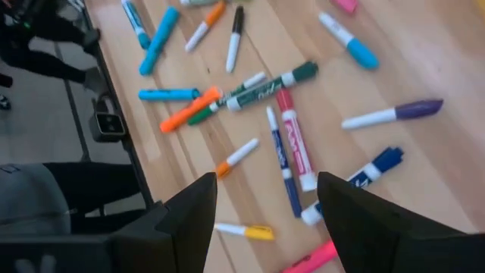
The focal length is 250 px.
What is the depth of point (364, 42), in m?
0.259
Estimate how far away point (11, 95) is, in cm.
281.1
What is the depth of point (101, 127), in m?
0.406
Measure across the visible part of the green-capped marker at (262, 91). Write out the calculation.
Actual size ≈ 12.0 cm
Edges: (228, 108), (317, 66)
Size in the image = sqrt((317 - 228)^2 + (108 - 66)^2) = 98 px
